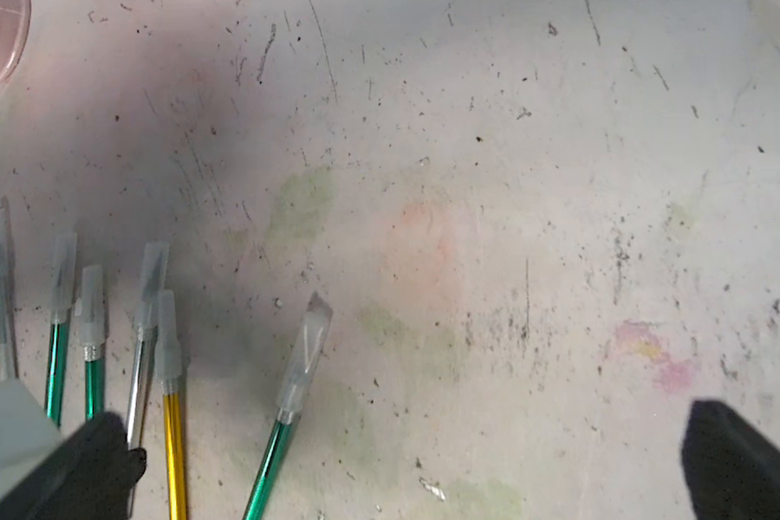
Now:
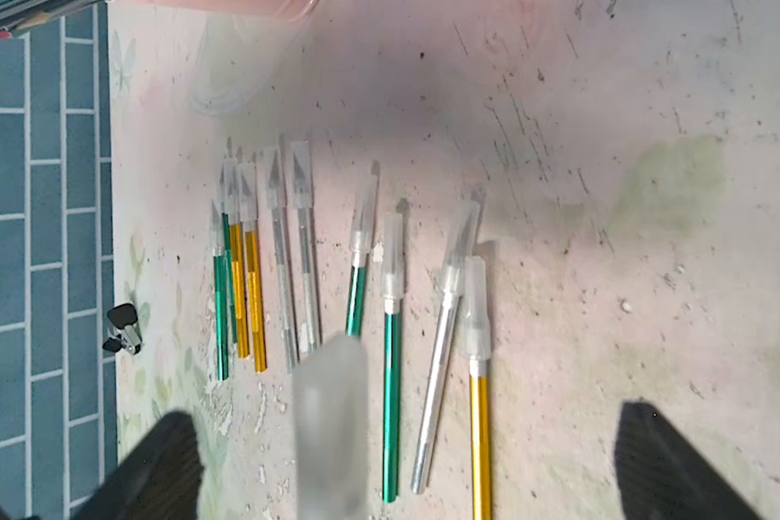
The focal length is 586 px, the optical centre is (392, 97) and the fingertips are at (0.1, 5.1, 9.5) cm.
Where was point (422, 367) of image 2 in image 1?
[123, 404]
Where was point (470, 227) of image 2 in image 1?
[161, 265]
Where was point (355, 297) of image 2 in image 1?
[56, 356]
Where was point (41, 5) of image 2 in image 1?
out of view
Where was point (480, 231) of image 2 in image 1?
[170, 267]
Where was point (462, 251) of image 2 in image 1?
[155, 287]
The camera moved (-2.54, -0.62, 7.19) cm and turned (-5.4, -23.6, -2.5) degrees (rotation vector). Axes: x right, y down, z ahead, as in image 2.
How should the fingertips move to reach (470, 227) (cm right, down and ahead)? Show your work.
Same point in image 1: (161, 265)
Lens distortion: small
Without the rotation = (161, 265) rotated by (5.4, 23.6, 2.5) degrees = (410, 192)
Shift in x = 410 - 470 = -60 px
Pixels from centre = 410 - 392 = 18 px
Depth = (focal length · move right - pixels from centre · move ahead) / shift = (586 · (-2.54) - 18 · 7.19) / (-60) = (-1488.44 - 129.42) / (-60) = -1617.86 / (-60) = 27.0 cm
Right of the camera ≈ 3.6 cm
Down from the camera ≈ 5.6 cm
Offset = (right, down, depth) - fingertips = (3.6, 5.6, 27.0) - (0.1, 5.1, 9.5) = (3.5, 0.5, 17.5) cm
Would closing now pinch that exact spot? no
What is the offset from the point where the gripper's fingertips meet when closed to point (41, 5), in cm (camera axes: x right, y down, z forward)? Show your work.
Same point in image 1: out of view, so can't triangulate
Estimated depth ≈ 28.0 cm
Right of the camera ≈ -16.9 cm
Down from the camera ≈ -4.1 cm
Offset = (right, down, depth) - fingertips = (-16.9, -4.1, 28.0) - (0.1, 5.1, 9.5) = (-17.0, -9.2, 18.5) cm
Would closing now pinch that exact spot? no
